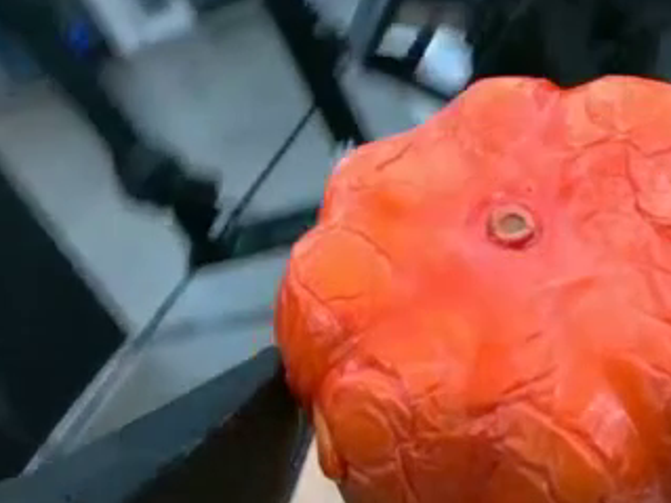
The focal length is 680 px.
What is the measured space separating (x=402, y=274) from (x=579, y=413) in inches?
1.15

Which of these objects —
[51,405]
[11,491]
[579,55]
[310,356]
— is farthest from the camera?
[51,405]

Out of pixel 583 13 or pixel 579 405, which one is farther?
pixel 583 13

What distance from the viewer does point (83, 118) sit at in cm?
86.7

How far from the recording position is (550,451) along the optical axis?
72mm

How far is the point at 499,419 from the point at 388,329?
19 mm

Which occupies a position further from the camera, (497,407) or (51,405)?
(51,405)

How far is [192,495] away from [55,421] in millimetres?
2521

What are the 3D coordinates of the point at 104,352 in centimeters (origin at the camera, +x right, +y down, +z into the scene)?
(-80.8, 36.3, 262.3)

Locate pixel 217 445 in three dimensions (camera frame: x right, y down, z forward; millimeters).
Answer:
(-13, 22, 82)

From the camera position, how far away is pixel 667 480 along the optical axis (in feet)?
0.239

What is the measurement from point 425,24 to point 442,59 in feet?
0.062

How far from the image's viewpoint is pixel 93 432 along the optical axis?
2374 mm

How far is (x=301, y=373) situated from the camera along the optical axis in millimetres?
94

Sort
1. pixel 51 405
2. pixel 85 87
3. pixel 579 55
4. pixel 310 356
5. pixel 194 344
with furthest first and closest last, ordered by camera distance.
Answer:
1. pixel 194 344
2. pixel 51 405
3. pixel 85 87
4. pixel 579 55
5. pixel 310 356

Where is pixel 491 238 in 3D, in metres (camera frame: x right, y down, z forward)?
(0.020, -0.002, 0.087)

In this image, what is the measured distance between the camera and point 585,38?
0.807 feet

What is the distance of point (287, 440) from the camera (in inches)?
4.03

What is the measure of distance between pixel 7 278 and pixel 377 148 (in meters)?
2.467

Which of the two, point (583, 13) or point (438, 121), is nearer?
point (438, 121)

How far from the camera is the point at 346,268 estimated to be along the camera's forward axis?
0.093m

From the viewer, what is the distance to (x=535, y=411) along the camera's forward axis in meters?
0.074
